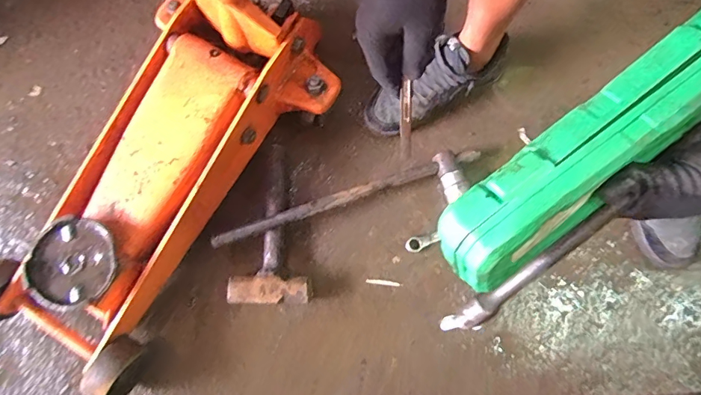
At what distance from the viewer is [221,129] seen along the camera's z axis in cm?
66.1

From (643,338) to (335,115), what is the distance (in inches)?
24.33

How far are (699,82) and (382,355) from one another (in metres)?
0.570

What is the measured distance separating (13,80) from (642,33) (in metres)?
1.196

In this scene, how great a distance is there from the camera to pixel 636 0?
877 mm

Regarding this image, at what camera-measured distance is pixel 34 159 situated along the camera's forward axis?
80.5 cm

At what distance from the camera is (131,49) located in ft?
2.812

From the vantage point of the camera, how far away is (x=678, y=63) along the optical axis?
277mm

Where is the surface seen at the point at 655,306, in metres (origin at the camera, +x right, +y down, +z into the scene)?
(0.490, 0.175, 0.721)

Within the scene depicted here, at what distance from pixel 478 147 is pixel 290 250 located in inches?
14.46

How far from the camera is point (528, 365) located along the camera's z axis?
0.707 meters

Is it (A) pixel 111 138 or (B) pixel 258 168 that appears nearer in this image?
(A) pixel 111 138

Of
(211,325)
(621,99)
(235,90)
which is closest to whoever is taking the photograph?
(621,99)

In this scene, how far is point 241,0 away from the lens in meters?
0.612

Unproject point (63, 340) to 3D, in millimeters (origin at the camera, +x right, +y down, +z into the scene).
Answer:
(-443, 221, 692)

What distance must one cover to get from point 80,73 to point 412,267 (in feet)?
2.319

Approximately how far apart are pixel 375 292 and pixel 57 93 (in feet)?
2.234

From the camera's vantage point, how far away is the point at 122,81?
0.843m

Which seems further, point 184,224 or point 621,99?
point 184,224

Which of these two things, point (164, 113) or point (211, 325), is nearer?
point (164, 113)

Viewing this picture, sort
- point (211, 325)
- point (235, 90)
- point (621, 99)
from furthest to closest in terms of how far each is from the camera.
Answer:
point (211, 325)
point (235, 90)
point (621, 99)

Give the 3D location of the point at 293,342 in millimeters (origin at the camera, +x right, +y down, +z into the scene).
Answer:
(-90, 228, 707)

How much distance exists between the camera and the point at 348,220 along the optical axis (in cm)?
76.0
